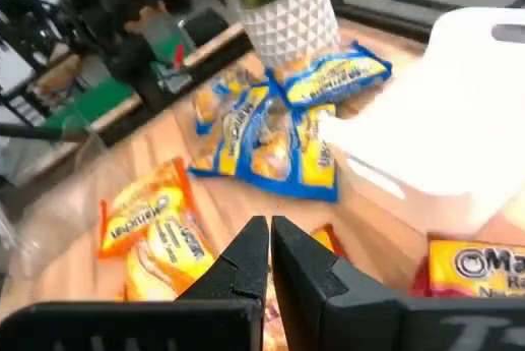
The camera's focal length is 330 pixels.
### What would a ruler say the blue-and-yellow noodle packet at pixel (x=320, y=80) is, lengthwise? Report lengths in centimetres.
About 12.9 cm.

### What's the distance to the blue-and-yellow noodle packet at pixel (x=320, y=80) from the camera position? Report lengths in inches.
Roughly 16.9 in.

